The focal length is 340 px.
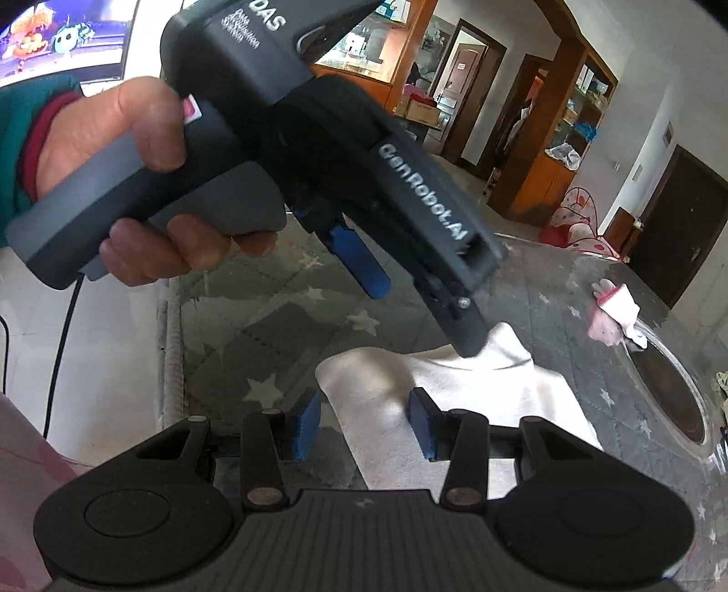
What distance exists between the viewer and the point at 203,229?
113 millimetres

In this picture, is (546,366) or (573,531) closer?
(573,531)

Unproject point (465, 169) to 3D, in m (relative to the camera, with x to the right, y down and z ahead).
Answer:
(1.447, -2.061, 4.339)

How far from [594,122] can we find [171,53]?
167.98 inches

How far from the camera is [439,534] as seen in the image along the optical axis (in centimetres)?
4.5

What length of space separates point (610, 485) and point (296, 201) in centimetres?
14.2

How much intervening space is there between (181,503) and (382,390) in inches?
4.96

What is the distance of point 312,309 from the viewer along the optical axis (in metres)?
0.233

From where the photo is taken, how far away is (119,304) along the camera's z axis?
179 millimetres

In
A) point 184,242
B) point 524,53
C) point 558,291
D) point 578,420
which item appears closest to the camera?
point 184,242

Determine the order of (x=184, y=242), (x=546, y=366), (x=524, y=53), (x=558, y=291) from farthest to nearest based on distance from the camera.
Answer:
(x=524, y=53) → (x=558, y=291) → (x=546, y=366) → (x=184, y=242)

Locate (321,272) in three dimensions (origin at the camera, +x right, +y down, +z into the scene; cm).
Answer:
(-3.4, -3.4, 27.0)

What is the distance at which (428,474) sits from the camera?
148mm

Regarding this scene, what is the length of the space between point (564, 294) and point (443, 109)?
4809 mm

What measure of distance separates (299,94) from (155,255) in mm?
75

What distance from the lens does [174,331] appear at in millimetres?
180

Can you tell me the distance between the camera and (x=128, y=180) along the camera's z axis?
92 mm

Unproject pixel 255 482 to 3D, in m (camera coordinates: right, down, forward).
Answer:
(-0.021, 0.033, 0.059)

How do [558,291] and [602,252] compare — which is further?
[602,252]

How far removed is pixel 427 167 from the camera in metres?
0.095

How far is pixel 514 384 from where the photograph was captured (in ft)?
0.650

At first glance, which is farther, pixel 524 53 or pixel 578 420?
pixel 524 53

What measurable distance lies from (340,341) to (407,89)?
13.991 ft
